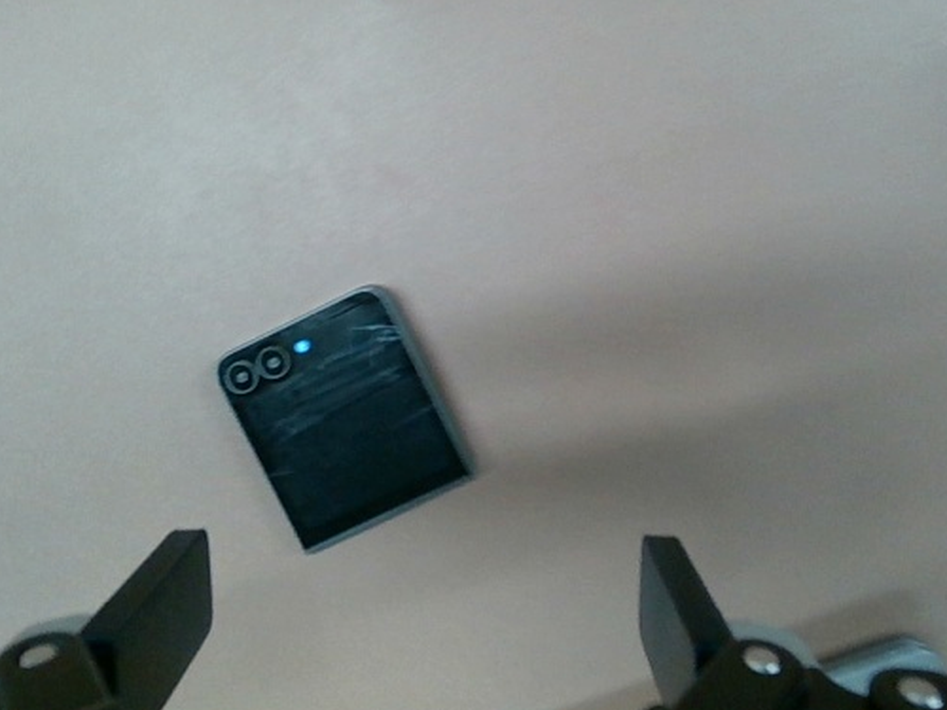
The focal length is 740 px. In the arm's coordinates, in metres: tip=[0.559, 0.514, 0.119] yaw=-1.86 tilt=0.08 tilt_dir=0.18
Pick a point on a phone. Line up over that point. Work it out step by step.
Phone: pixel (334, 396)
Going straight down, the gripper lands at: (461, 424)
Error right in the image ≈ -0.050 m
Error up in the image ≈ 0.012 m
Image right, in the arm's axes = (cos(yaw), sin(yaw)) = (cos(-1.86), sin(-1.86)) = (-0.285, -0.958)
Image up, in the arm's axes = (-sin(yaw), cos(yaw)) = (0.958, -0.285)
Move = error right · image right + error up · image up = -0.050 · (-0.285, -0.958) + 0.012 · (0.958, -0.285) = (0.026, 0.044) m
New position = tip + move = (0.559, 0.514) + (0.026, 0.044) = (0.585, 0.558) m
Length of the move = √(0.026² + 0.044²) = 0.051 m
Lined up before the move (within 0.02 m)? 0.051 ≥ 0.02, so no
